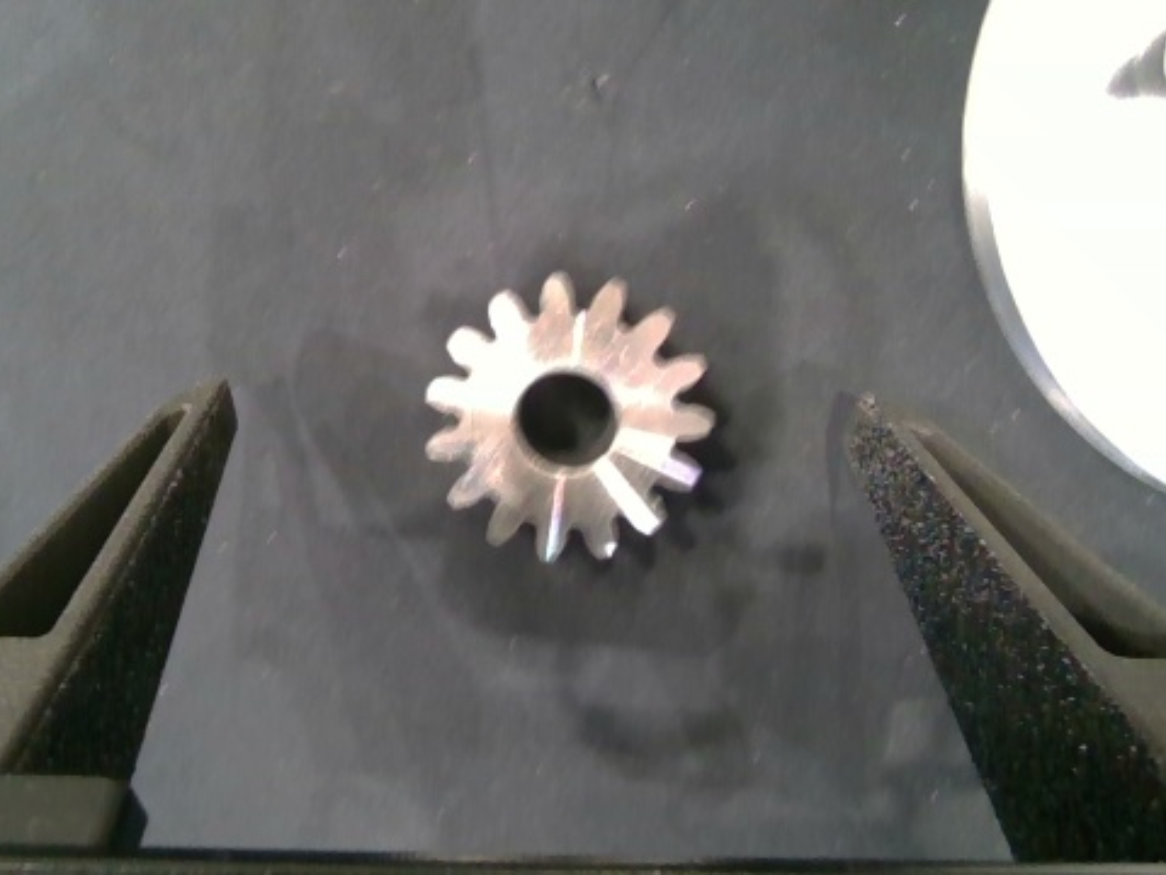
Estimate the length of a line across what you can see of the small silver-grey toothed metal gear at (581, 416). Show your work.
Actual size ≈ 3.8 cm
Endpoints: (457, 416), (712, 416)
Size in the image = 712 - 457 = 255 px
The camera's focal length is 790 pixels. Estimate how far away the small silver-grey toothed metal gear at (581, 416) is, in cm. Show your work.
Distance = focal length * actual size / size in the image = 790 * 3.8 / 255 = 11.8 cm
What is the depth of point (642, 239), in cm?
13.6
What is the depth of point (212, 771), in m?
0.16
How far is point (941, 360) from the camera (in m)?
0.14
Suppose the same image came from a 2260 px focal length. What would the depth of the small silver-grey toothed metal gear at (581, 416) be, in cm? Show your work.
Distance = focal length * actual size / size in the image = 2260 * 3.8 / 255 = 33.7 cm
